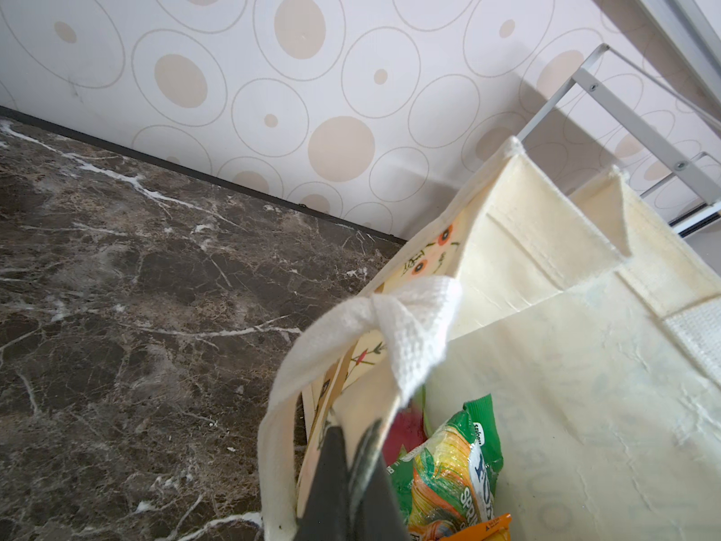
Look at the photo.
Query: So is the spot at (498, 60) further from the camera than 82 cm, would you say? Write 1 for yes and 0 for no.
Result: 0
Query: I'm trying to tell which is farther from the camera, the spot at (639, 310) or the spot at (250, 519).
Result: spot at (250, 519)
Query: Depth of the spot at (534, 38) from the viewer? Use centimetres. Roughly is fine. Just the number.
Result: 39
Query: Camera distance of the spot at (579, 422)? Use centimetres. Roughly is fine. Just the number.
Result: 24
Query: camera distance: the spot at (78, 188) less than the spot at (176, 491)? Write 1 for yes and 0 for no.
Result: 0
